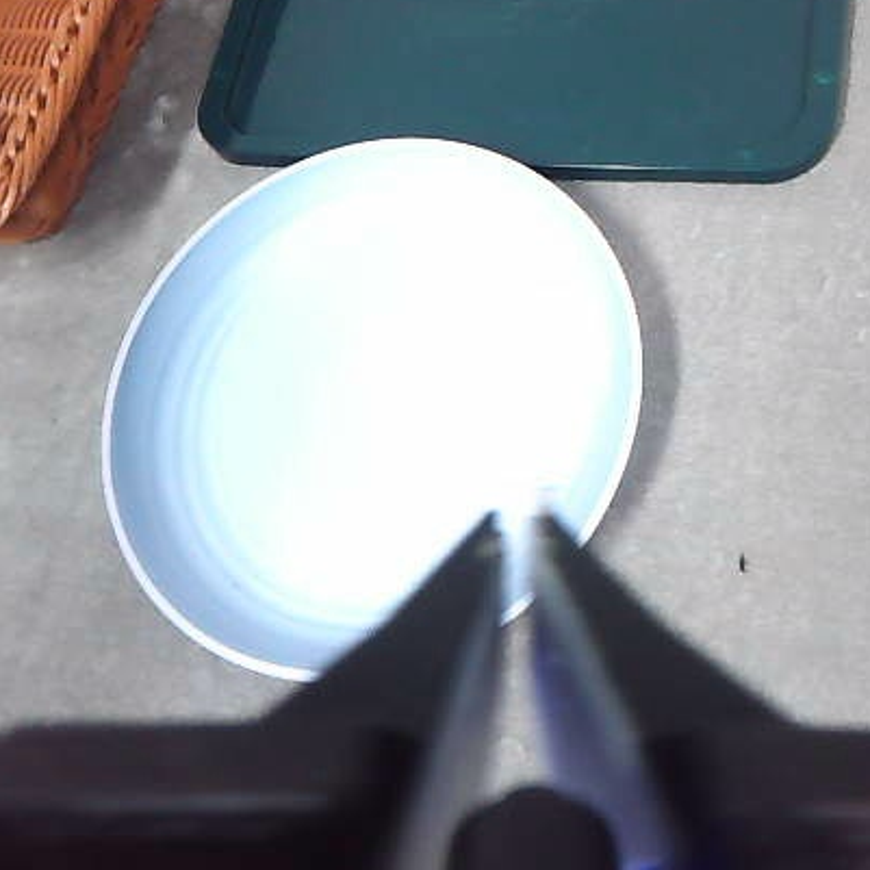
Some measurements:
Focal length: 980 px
> How should the gripper move sideways to get away from the dark green tray at column 545, row 3: to the left or to the right? Format: JSON
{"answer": "left"}
> Say the robot moves its gripper 41 centimeters forward in the direction it's pointing. Would the fingertips end up past where they'd be level with the dark green tray at column 545, row 3? Format: JSON
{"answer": true}
